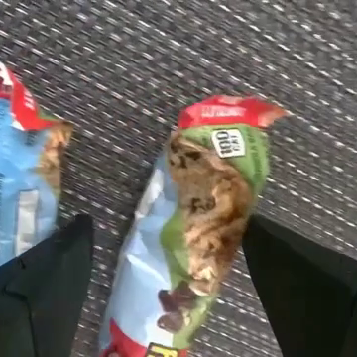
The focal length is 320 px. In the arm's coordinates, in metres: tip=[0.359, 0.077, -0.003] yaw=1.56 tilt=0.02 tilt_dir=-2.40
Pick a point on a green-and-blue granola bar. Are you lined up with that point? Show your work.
Green-and-blue granola bar: at (198, 223)
Spot straight below the gripper: (175, 230)
Error right in the picture ≈ 0.005 m
Error up in the picture ≈ 0.011 m
Picture right, in the arm's axes = (cos(yaw), sin(yaw)) = (cos(1.56), sin(1.56)) = (0.011, 1.000)
Picture up, in the arm's axes = (-sin(yaw), cos(yaw)) = (-1.000, 0.011)
Move = error right · picture right + error up · picture up = 0.005 · (0.011, 1.000) + 0.011 · (-1.000, 0.011) = (-0.011, 0.005) m
Goal = tip + move = (0.359, 0.077) + (-0.011, 0.005) = (0.348, 0.082) m
Distance to move = √((-0.011)² + 0.005²) = 0.012 m
Lined up (within 0.02 m)? 0.012 < 0.02, so yes
